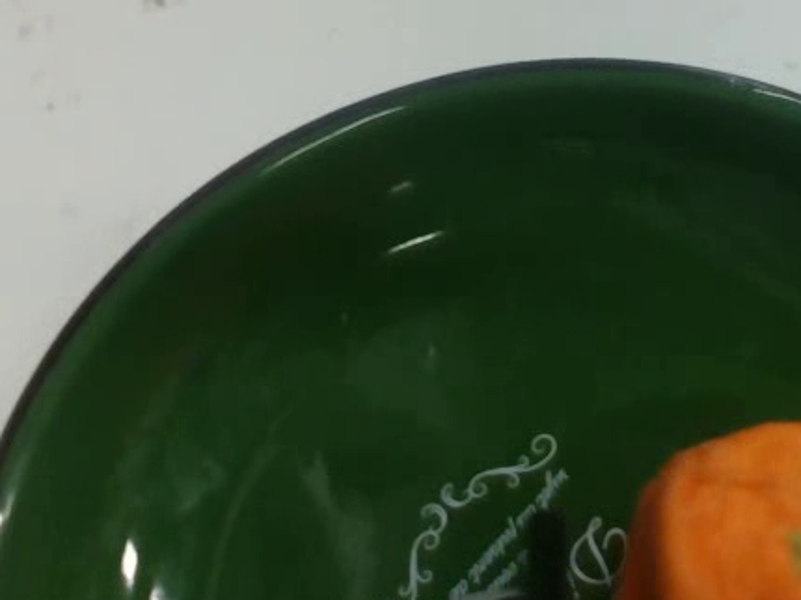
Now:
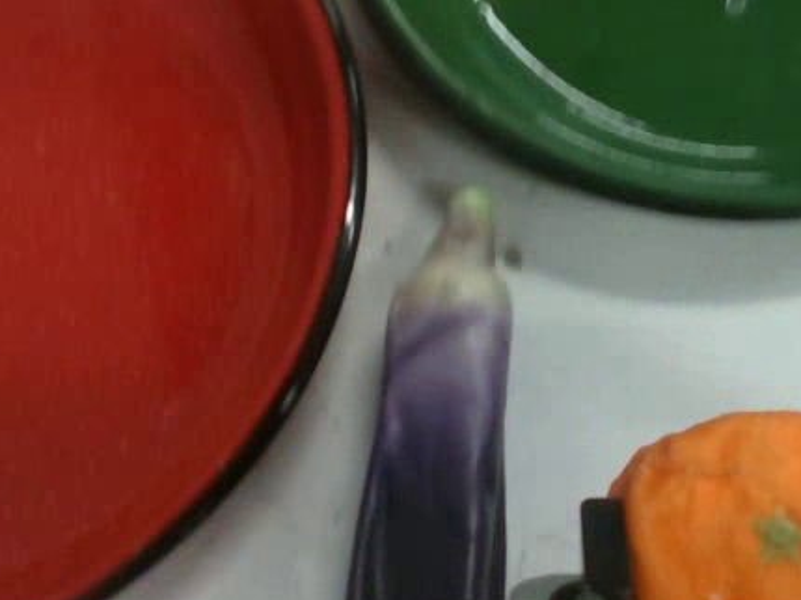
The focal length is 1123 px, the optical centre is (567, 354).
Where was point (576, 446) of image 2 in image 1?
out of view
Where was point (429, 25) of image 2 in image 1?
out of view
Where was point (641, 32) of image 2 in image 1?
out of view
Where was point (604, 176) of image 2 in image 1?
out of view
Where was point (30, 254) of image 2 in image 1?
out of view
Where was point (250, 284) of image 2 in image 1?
out of view
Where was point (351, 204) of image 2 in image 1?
out of view
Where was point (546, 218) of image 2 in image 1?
out of view
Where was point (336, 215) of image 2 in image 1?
out of view
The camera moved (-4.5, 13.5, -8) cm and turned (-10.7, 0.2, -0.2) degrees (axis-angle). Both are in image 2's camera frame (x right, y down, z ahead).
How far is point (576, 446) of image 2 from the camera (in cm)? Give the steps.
In image 1: out of view, so can't triangulate
Depth: about 27.9 cm
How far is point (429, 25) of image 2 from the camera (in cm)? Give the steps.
In image 1: out of view, so can't triangulate
Depth: about 27.6 cm
